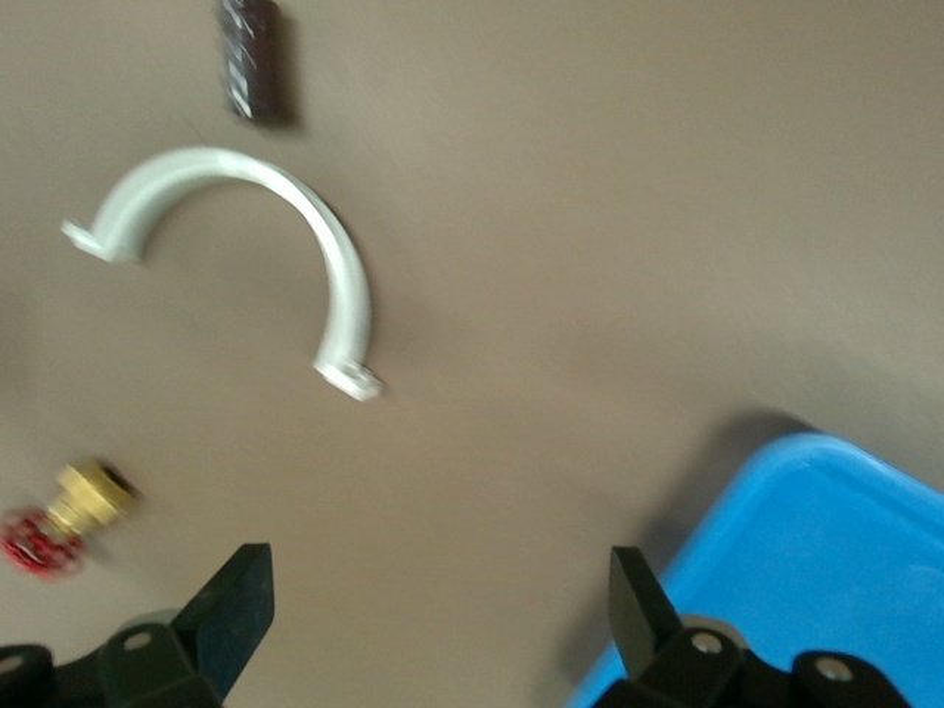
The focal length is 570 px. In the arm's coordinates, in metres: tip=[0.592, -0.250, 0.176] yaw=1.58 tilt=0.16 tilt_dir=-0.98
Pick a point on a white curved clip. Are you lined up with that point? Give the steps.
White curved clip: at (162, 180)
Going straight down, the gripper lands at: (500, 411)
Gap right in the image ≈ -0.192 m
Gap up in the image ≈ 0.139 m
Image right, in the arm's axes = (cos(yaw), sin(yaw)) = (cos(1.58), sin(1.58)) = (-0.009, 1.000)
Image up, in the arm's axes = (-sin(yaw), cos(yaw)) = (-1.000, -0.009)
Move = gap right × image right + gap up × image up = -0.192 × (-0.009, 1.000) + 0.139 × (-1.000, -0.009) = (-0.137, -0.193) m
New position = tip + move = (0.592, -0.250) + (-0.137, -0.193) = (0.455, -0.443) m
Distance to move = √((-0.137)² + (-0.193)²) = 0.237 m
Lined up (within 0.02 m)? 0.237 ≥ 0.02, so no
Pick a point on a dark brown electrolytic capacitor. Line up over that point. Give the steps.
Dark brown electrolytic capacitor: at (254, 87)
Going straight down, the gripper lands at: (500, 411)
Gap right in the image ≈ -0.124 m
Gap up in the image ≈ 0.182 m
Image right, in the arm's axes = (cos(yaw), sin(yaw)) = (cos(1.58), sin(1.58)) = (-0.009, 1.000)
Image up, in the arm's axes = (-sin(yaw), cos(yaw)) = (-1.000, -0.009)
Move = gap right × image right + gap up × image up = -0.124 × (-0.009, 1.000) + 0.182 × (-1.000, -0.009) = (-0.181, -0.126) m
New position = tip + move = (0.592, -0.250) + (-0.181, -0.126) = (0.411, -0.376) m
Distance to move = √((-0.181)² + (-0.126)²) = 0.221 m
Lined up before moving (within 0.02 m)? 0.221 ≥ 0.02, so no
